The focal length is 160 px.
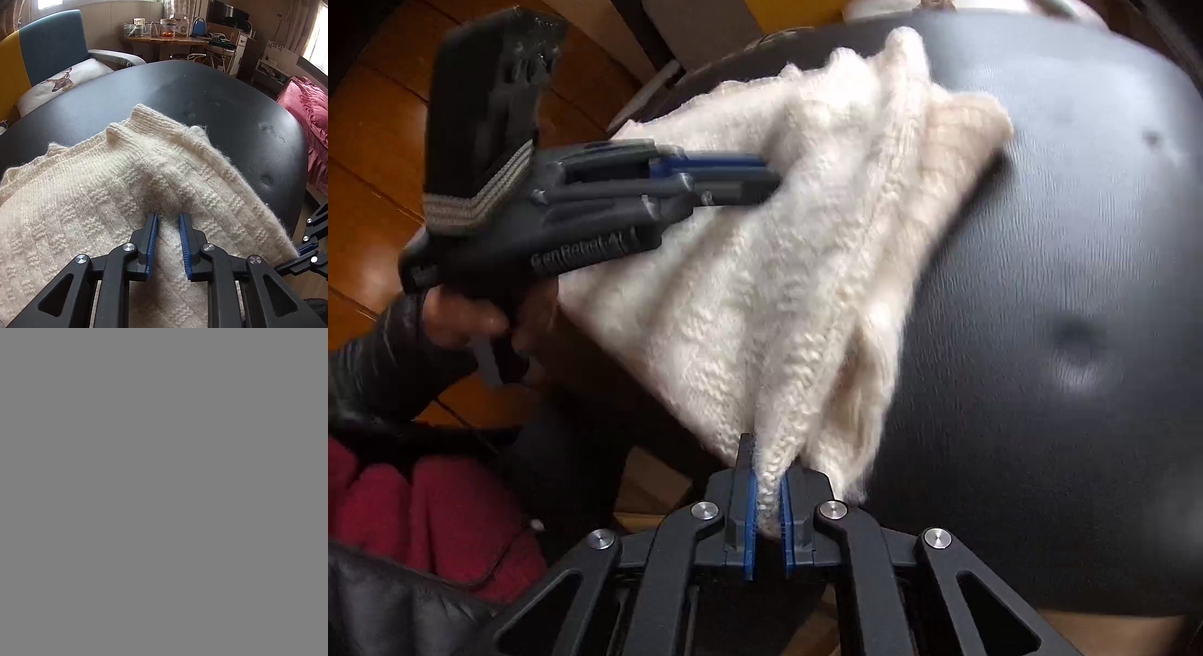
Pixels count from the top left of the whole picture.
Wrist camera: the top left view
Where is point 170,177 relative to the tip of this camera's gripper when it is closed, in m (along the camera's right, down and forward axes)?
(0.002, -0.031, 0.010)

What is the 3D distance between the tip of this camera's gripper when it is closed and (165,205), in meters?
0.008

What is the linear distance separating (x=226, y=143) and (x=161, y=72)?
0.997ft

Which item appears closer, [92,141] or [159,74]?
[92,141]

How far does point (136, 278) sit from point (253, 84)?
8.372 ft

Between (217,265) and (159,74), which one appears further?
(159,74)

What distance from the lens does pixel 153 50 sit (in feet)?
3.776

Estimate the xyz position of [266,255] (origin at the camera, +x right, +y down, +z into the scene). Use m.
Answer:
(0.101, 0.089, 0.107)

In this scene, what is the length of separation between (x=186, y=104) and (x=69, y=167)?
0.236 m

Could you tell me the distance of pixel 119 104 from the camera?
0.278 m

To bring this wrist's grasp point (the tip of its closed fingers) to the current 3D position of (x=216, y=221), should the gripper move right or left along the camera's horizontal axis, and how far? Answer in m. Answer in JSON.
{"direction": "right", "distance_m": 0.043}

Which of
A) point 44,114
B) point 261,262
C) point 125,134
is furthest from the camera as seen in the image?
point 44,114

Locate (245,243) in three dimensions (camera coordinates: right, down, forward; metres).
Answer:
(0.075, 0.072, 0.114)

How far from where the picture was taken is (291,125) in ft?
0.986

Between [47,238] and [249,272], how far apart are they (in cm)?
17.5

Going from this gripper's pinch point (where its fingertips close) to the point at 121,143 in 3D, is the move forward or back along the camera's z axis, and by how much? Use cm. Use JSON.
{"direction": "forward", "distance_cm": 5.0}

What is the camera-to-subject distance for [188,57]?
0.901 metres

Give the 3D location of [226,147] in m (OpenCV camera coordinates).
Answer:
(0.096, -0.026, 0.222)

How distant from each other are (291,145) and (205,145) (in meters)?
0.253

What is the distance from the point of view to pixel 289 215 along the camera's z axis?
15.6 cm

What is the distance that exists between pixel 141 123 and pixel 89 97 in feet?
0.662

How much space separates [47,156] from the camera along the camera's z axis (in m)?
0.184

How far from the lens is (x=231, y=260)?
6.8 cm

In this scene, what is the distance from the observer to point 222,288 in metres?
0.045

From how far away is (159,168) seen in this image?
143 millimetres

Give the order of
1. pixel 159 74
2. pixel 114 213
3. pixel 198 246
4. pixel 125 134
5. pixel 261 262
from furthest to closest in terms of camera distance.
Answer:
1. pixel 159 74
2. pixel 125 134
3. pixel 114 213
4. pixel 198 246
5. pixel 261 262

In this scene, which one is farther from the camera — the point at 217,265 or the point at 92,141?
the point at 92,141
